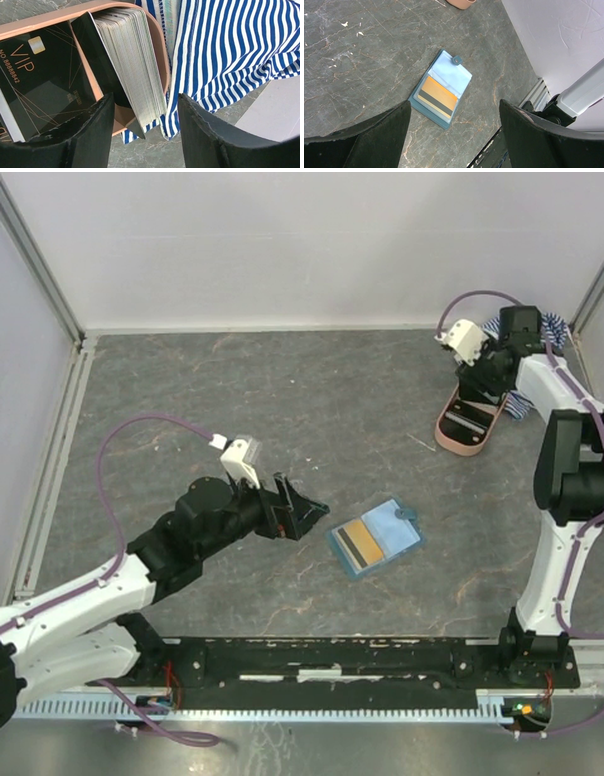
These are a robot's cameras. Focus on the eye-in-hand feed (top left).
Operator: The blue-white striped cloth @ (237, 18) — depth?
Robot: About 207 mm.
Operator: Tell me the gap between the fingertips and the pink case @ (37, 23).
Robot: About 82 mm.
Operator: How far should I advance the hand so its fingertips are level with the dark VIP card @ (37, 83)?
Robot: About 12 mm.
